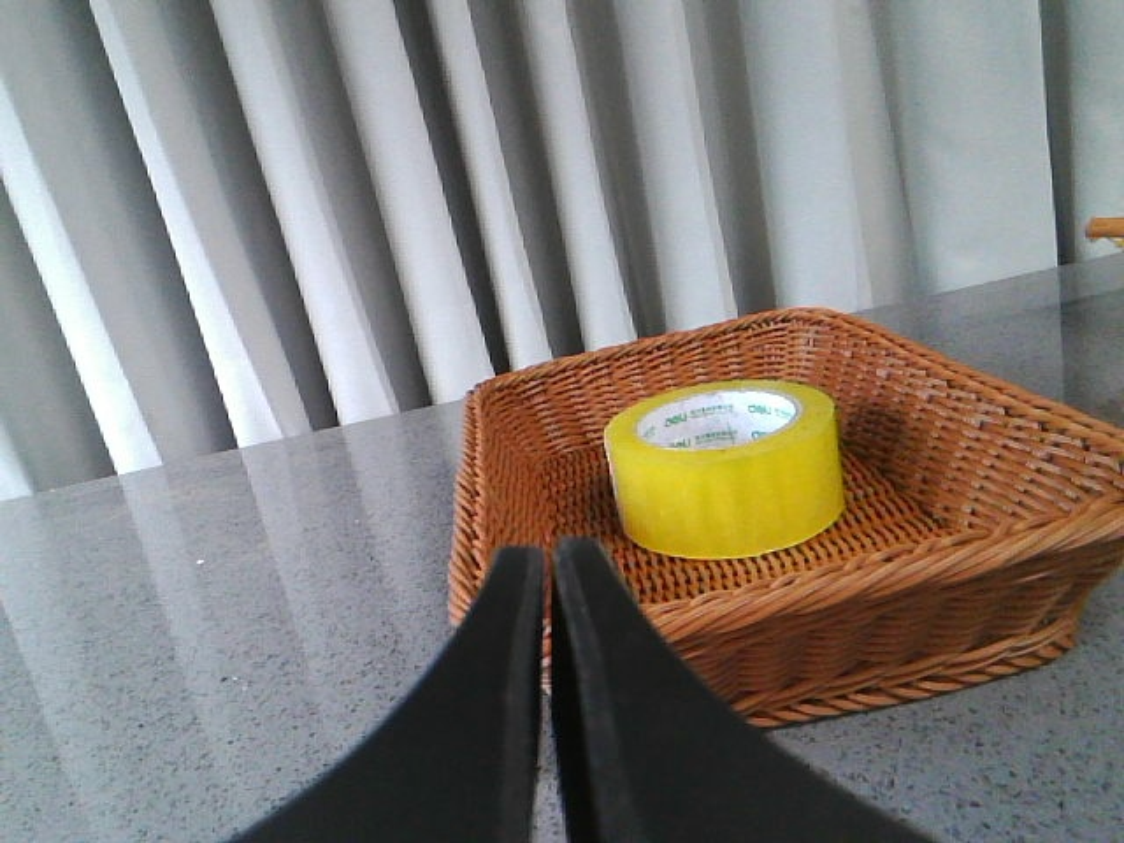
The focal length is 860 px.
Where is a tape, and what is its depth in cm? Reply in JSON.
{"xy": [724, 469], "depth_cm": 37.7}
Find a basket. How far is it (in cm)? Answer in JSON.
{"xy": [914, 580], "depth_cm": 25.6}
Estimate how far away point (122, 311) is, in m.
0.741
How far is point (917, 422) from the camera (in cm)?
42.3
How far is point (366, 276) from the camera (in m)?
0.766
